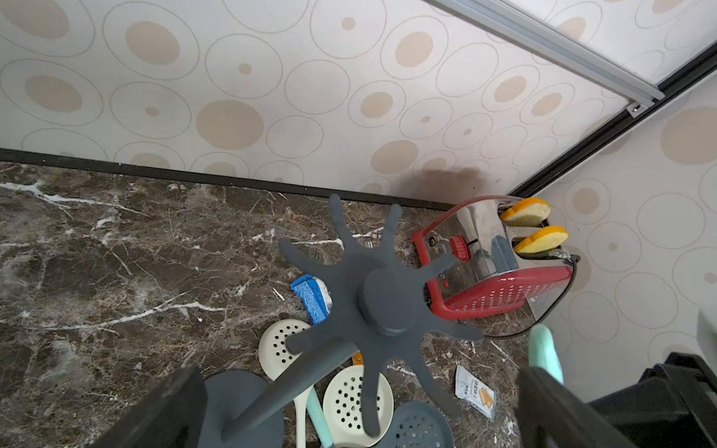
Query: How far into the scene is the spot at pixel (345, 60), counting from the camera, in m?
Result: 0.473 m
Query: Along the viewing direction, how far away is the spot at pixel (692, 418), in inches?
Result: 6.9 in
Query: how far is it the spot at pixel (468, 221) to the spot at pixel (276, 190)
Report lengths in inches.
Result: 14.5 in
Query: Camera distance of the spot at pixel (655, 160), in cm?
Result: 67.3 cm
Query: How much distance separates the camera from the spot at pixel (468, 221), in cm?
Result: 61.3 cm
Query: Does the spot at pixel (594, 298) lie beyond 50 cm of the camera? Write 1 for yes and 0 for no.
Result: 1
